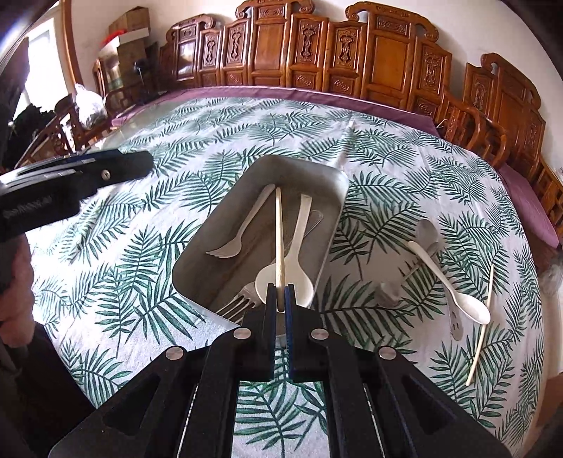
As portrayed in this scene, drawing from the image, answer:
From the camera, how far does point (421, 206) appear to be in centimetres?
28.7

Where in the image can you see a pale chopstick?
[279, 239]

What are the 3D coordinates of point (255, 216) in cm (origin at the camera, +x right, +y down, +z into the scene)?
(-3.1, -2.8, 27.4)

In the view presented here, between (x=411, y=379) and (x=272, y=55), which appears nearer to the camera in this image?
(x=411, y=379)

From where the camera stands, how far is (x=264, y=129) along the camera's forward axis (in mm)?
438

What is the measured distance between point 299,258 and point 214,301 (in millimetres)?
102

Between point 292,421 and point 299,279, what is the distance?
136 mm

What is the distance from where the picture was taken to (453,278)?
0.211 metres

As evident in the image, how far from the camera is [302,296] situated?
0.185m

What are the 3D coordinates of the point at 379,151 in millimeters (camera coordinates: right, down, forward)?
(201, -174, 380)

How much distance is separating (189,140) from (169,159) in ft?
0.258

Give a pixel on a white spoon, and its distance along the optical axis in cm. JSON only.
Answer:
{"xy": [293, 261], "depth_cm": 21.7}

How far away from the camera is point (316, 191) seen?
28.1 centimetres

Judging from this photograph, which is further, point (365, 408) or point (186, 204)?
point (186, 204)

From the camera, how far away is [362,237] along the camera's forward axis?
0.254 m

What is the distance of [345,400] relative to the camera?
0.044 m

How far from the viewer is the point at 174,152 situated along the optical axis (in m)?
0.397

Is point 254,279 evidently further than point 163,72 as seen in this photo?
No

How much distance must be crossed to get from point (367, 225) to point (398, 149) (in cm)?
25.8

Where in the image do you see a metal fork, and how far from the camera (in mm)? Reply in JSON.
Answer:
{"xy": [235, 304], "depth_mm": 206}

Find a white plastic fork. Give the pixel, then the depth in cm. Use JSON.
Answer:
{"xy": [232, 248], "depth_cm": 24.2}

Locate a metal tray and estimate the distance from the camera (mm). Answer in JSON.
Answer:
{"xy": [225, 208], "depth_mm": 227}
